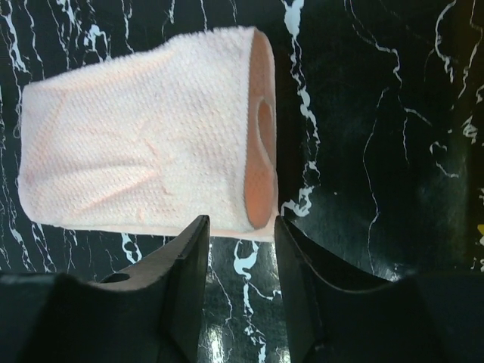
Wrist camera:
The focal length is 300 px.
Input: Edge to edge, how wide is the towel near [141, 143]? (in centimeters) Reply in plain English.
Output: Measured across, the towel near [141, 143] comes to 15.0 cm.
